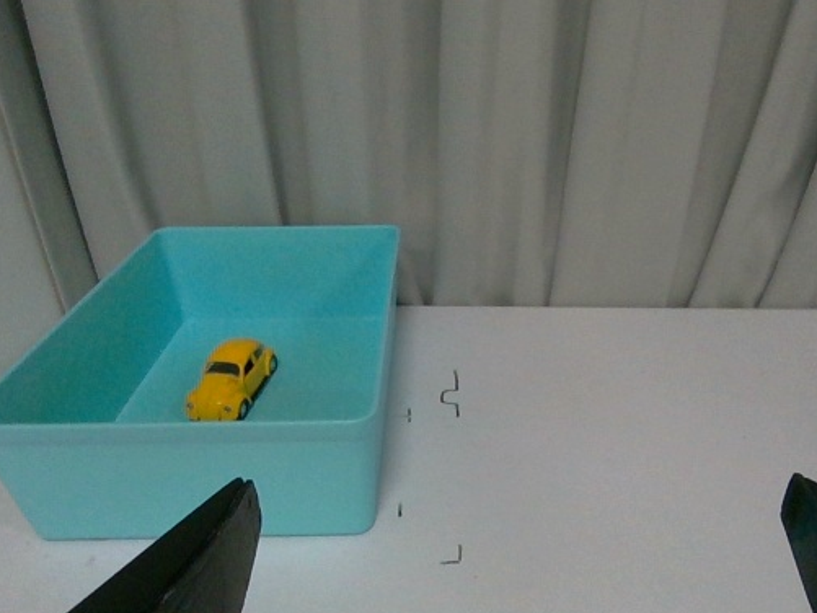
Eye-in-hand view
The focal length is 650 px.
the yellow beetle toy seen at [234, 377] distance from fingertips: 17 inches.
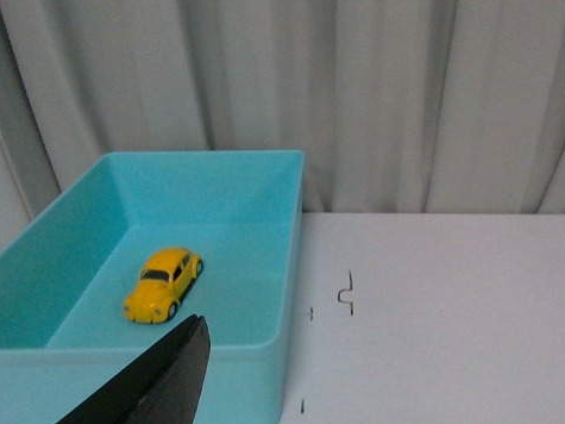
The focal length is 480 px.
the yellow beetle toy seen at [163, 284] distance from fingertips: 15 inches.
